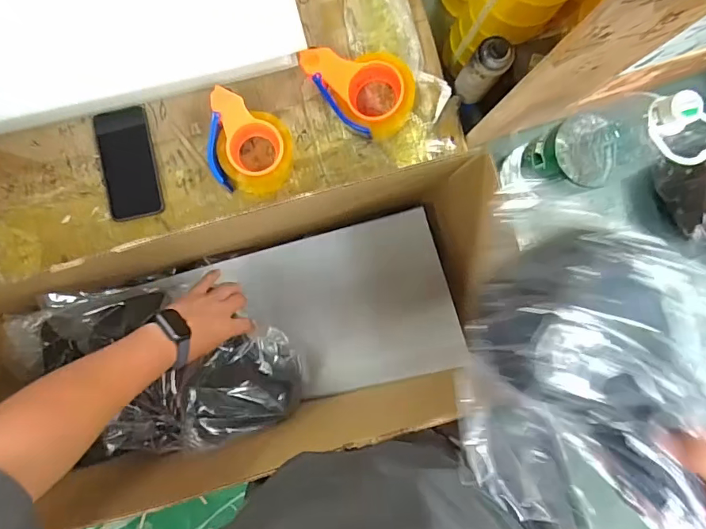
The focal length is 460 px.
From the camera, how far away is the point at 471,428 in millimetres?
421

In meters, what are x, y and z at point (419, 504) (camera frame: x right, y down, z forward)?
(0.046, 0.171, 0.331)

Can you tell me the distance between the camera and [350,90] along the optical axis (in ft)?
2.193

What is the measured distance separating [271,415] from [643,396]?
1.620ft

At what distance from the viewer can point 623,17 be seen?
436mm

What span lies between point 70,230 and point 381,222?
0.492 meters

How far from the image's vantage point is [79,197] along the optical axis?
0.646 metres

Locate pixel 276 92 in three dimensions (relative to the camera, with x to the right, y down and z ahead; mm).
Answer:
(-119, -262, 691)

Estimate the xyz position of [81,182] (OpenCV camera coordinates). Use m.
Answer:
(-0.404, -0.122, 0.649)

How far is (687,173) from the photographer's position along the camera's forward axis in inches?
29.22

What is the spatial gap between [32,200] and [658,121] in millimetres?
799

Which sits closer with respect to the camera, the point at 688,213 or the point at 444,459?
the point at 444,459

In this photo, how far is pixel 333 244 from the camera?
0.822 meters

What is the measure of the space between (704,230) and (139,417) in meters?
0.937

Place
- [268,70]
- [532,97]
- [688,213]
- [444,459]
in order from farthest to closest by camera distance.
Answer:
[688,213]
[268,70]
[532,97]
[444,459]

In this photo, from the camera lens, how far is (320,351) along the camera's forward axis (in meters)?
0.818

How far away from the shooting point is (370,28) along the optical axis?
0.682 m

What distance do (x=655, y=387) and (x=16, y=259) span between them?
77.2 cm

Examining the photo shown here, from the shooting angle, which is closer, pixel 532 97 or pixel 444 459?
pixel 444 459

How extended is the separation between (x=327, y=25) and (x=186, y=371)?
57.1 centimetres

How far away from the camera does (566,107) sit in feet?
2.407

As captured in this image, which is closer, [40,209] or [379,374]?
[40,209]

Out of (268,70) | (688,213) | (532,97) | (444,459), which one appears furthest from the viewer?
(688,213)
